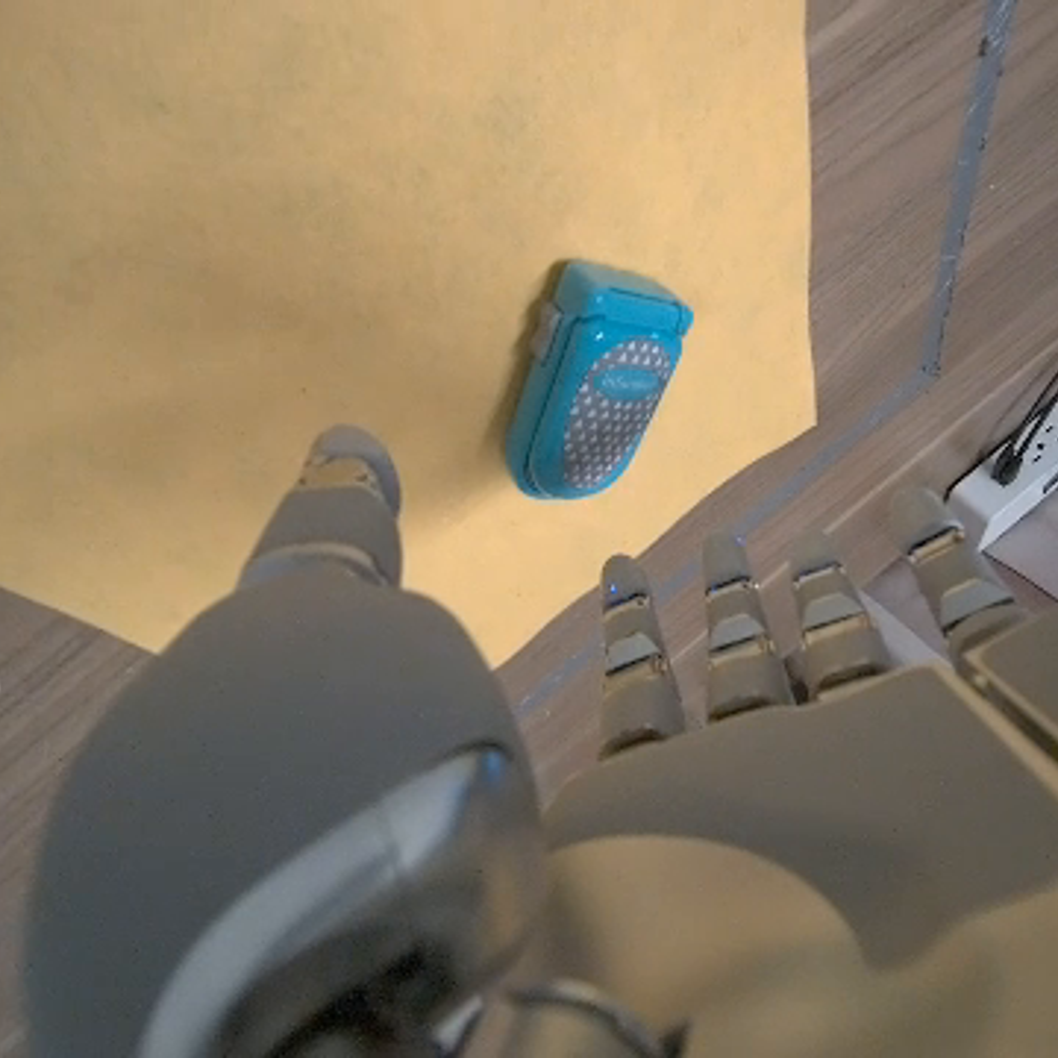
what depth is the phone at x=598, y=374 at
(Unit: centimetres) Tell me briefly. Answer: In this image, the depth of the phone at x=598, y=374 is roughly 24.1 centimetres.
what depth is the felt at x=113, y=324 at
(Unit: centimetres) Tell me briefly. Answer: In this image, the depth of the felt at x=113, y=324 is roughly 16.9 centimetres.
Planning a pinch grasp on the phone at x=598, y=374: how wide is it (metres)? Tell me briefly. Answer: Side to side, the width of the phone at x=598, y=374 is about 0.055 metres.
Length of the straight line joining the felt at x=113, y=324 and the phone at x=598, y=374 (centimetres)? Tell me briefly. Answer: The Euclidean distance from the felt at x=113, y=324 to the phone at x=598, y=374 measures 14.4 centimetres.
